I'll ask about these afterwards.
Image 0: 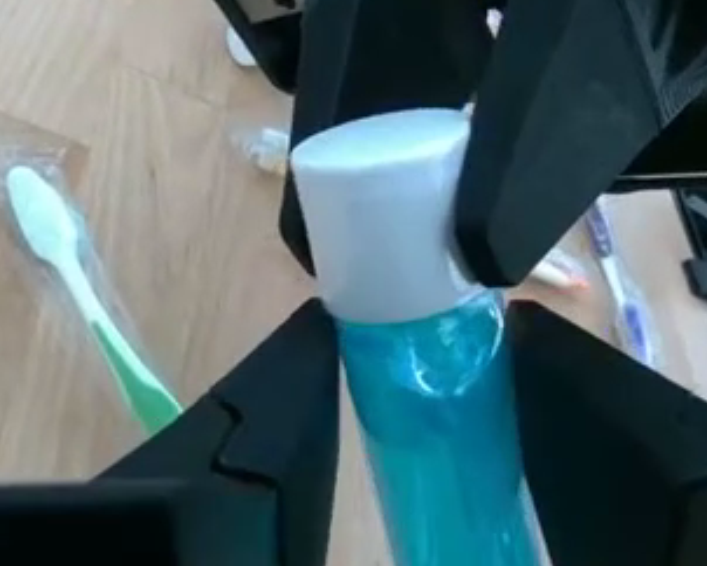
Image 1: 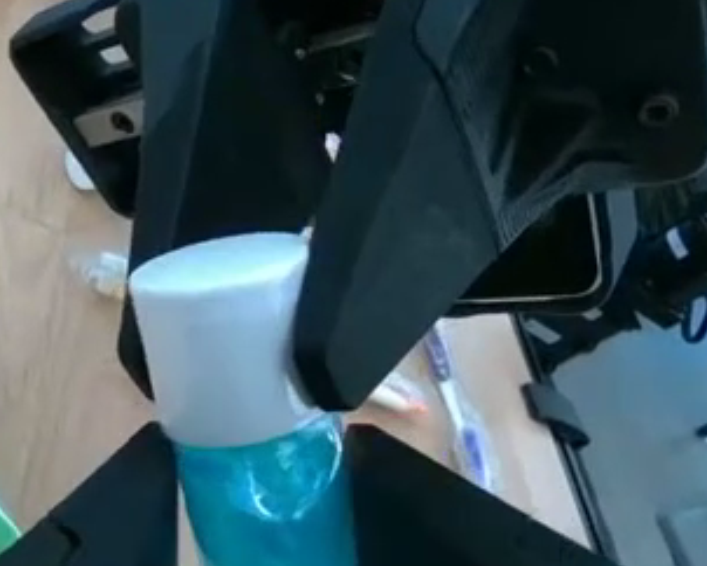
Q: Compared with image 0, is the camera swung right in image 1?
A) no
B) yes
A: B
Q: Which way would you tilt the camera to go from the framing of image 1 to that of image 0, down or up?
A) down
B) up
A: A
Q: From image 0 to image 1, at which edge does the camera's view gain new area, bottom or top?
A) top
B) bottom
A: A
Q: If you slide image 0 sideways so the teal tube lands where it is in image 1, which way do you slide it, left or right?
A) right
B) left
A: B
